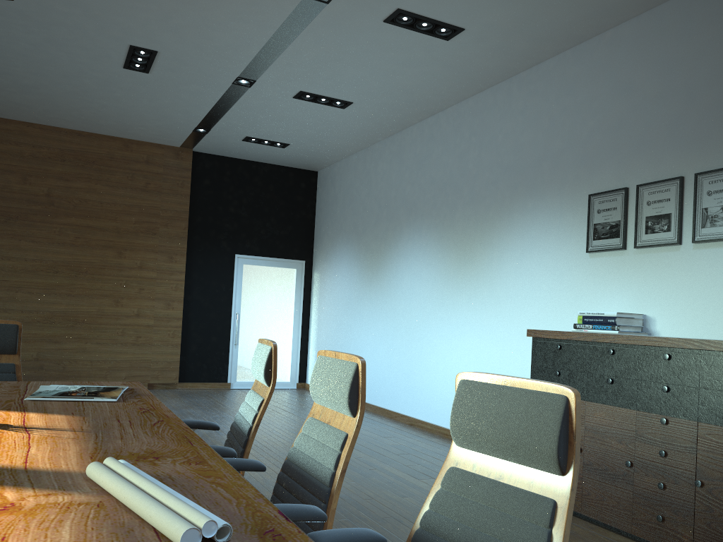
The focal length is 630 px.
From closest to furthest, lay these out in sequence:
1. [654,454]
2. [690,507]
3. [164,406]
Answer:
1. [164,406]
2. [690,507]
3. [654,454]

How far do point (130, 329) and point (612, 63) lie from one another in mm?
7267

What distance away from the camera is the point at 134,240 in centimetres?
929

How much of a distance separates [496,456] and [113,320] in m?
8.54

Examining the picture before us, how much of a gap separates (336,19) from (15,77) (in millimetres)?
4044

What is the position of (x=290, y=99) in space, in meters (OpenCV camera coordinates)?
(-0.81, -2.30, 7.18)

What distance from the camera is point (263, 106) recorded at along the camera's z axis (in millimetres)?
7472

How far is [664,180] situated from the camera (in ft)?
14.9

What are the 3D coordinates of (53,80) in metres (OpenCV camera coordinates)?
(-3.43, -2.45, 6.97)

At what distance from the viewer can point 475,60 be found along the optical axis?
585cm

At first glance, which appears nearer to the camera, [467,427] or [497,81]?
[467,427]

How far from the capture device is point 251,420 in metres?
2.81

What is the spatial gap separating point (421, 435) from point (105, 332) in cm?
504

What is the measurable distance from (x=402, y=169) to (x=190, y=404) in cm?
413

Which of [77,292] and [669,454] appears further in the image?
[77,292]

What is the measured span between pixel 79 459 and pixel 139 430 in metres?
0.46

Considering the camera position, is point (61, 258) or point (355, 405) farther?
point (61, 258)

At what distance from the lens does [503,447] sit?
1.55 meters

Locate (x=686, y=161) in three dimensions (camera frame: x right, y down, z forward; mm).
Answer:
(2293, -973, 4411)

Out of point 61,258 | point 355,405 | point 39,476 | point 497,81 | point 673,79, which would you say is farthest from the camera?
point 61,258

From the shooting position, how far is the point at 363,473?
16.6 ft

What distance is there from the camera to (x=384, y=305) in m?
8.28

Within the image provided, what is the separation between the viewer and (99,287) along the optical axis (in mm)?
9069
